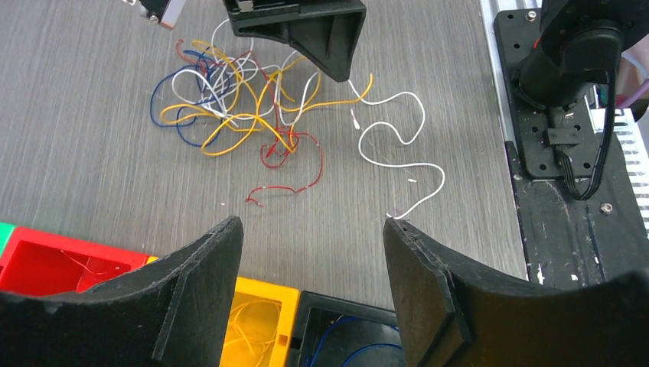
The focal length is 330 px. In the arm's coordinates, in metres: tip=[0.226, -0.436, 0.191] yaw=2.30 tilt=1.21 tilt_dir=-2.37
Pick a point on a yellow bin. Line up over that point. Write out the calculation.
Yellow bin: pixel (266, 313)
Where the gripper would land: (341, 264)
Error right in the picture: about -0.070 m
Error up in the picture: about -0.044 m
Picture right, in the arm's axes = (cos(yaw), sin(yaw)) = (cos(2.30), sin(2.30)) = (-0.666, 0.746)
Picture up, in the arm's axes = (-sin(yaw), cos(yaw)) = (-0.746, -0.666)
Move = error right * picture right + error up * picture up = -0.070 * (-0.666, 0.746) + (-0.044) * (-0.746, -0.666) = (0.079, -0.023) m
Target = tip + move = (0.226, -0.436) + (0.079, -0.023) = (0.305, -0.459) m
Distance to move = sqrt(0.079^2 + (-0.023)^2) = 0.082 m
Lined up before the move (within 0.02 m)? 0.082 >= 0.02, so no
